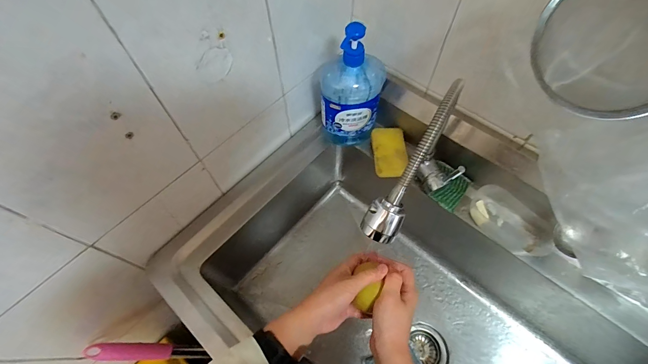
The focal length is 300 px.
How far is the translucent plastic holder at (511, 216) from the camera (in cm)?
57.2
